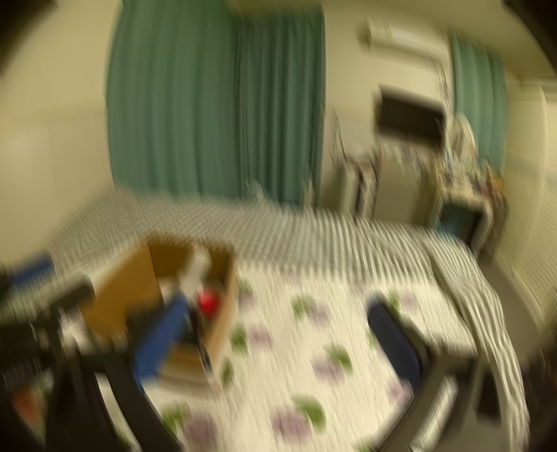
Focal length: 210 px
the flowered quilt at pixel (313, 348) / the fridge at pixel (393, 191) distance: 1.7 meters
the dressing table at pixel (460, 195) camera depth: 1.3 meters
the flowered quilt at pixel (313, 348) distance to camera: 0.3 meters
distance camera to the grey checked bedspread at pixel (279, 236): 0.5 meters
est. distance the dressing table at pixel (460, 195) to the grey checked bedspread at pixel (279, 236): 1.8 meters
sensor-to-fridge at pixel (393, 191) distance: 1.6 meters
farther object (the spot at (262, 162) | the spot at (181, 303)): The spot at (262, 162)
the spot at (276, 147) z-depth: 2.1 meters
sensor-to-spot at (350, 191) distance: 1.7 meters
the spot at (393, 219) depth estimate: 1.7 meters
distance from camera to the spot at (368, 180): 1.6 meters
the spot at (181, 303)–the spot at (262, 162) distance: 2.3 meters
